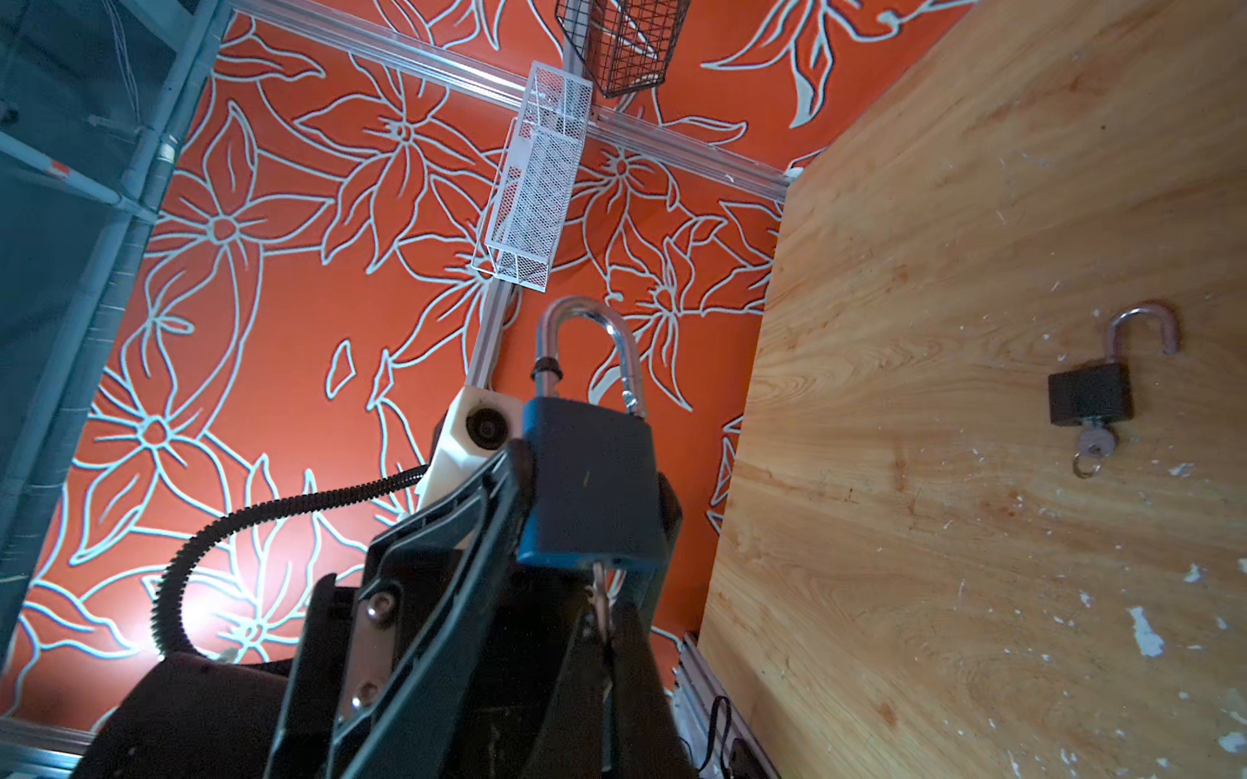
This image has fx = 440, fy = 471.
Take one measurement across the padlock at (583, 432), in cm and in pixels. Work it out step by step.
Actual size ≈ 3.4 cm
Edge pixels: (523, 430), (652, 436)
Size in the image = √((652 − 523)² + (436 − 430)²) = 129 px
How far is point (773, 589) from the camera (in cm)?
50.1
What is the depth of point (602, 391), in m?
0.724
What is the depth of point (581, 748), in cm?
6.0
